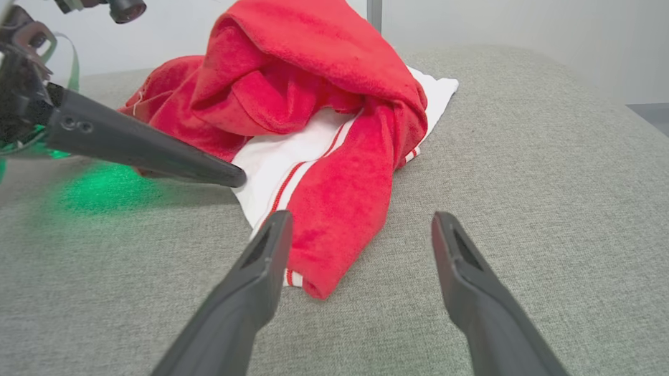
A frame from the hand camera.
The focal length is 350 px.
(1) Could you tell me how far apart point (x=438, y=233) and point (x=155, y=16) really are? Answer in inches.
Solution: 24 inches
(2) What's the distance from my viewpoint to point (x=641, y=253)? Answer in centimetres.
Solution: 20 centimetres
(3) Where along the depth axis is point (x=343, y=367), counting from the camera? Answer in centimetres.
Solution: 16 centimetres
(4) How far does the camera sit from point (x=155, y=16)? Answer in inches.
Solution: 22 inches
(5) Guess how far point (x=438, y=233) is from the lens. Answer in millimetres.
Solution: 99 millimetres
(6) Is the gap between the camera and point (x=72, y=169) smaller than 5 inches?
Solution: no
